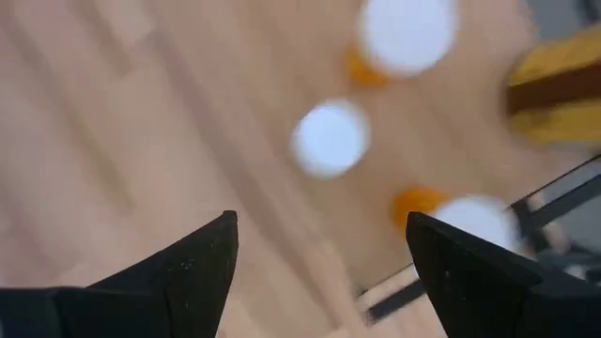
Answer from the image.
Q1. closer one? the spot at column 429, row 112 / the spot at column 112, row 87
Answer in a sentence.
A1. The spot at column 429, row 112 sits closer.

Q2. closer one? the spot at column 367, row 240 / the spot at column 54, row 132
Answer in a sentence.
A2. The spot at column 367, row 240 sits closer.

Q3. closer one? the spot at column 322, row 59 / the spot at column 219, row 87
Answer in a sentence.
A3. The spot at column 322, row 59 sits closer.

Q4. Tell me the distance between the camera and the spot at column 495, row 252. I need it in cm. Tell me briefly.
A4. Maybe 7.3cm.

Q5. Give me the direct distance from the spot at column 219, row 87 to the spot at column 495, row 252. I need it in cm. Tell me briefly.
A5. Somewhere around 33.2cm.

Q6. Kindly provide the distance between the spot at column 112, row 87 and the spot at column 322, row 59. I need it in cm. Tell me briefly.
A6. Just about 27.4cm.

